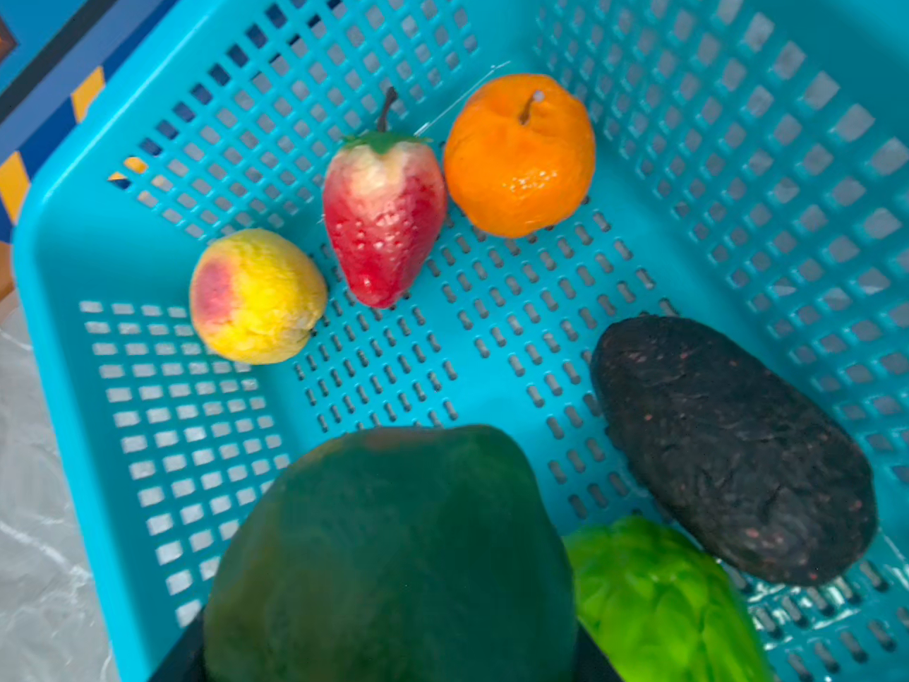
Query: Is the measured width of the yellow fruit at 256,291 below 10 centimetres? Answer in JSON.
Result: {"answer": true}
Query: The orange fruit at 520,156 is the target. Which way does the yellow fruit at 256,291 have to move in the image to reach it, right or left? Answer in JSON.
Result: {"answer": "right"}
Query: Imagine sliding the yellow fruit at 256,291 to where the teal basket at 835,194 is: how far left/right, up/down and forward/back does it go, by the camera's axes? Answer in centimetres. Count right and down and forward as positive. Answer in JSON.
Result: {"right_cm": 17.9, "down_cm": -1.3, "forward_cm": -8.9}
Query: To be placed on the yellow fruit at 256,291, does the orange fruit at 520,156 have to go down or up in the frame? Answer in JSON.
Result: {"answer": "down"}
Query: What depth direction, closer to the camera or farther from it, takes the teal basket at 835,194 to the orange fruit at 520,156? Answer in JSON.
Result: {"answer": "farther"}
